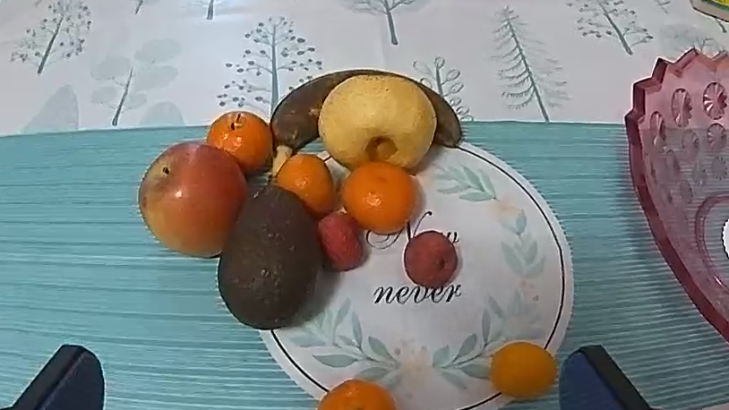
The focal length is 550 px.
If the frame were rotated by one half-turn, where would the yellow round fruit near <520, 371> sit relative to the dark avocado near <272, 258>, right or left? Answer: left
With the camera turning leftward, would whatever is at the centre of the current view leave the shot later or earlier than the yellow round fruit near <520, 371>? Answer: later
